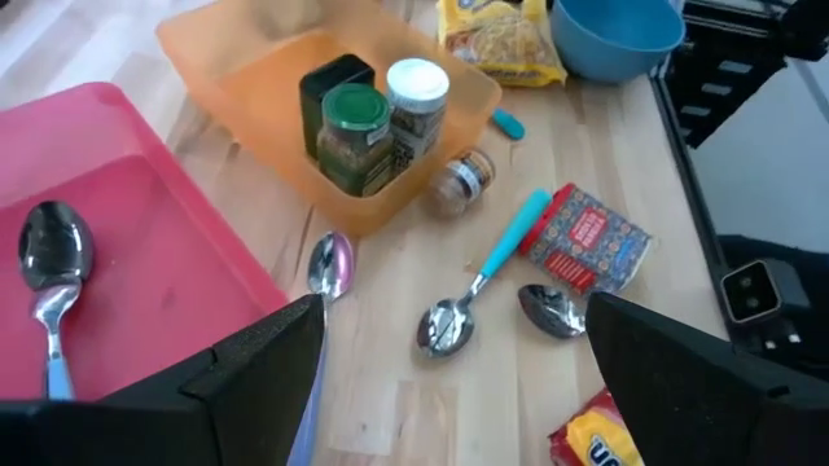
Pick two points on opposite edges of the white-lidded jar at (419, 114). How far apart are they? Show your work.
Actual span ≈ 7.0 cm
Opposite edges: (416, 59), (423, 156)
Apparent span = sqrt((423 - 416)^2 + (156 - 59)^2) = 97 px
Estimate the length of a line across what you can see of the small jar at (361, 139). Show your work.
Actual span ≈ 5.2 cm
Opposite edges: (317, 139), (393, 139)
Apparent span = 393 - 317 = 76 px
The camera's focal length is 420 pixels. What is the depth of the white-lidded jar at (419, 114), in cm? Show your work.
Distance = focal length * actual span / apparent span = 420 * 7.0 / 97 = 30.3 cm
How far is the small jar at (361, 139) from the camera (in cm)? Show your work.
Distance = focal length * actual span / apparent span = 420 * 5.2 / 76 = 28.7 cm
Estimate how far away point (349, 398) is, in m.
0.285
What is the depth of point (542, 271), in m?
0.357
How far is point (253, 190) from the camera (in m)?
0.359
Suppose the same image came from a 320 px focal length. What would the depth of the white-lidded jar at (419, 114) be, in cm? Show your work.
Distance = focal length * actual span / apparent span = 320 * 7.0 / 97 = 23.1 cm
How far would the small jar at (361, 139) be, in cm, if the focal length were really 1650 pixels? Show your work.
Distance = focal length * actual span / apparent span = 1650 * 5.2 / 76 = 112.9 cm
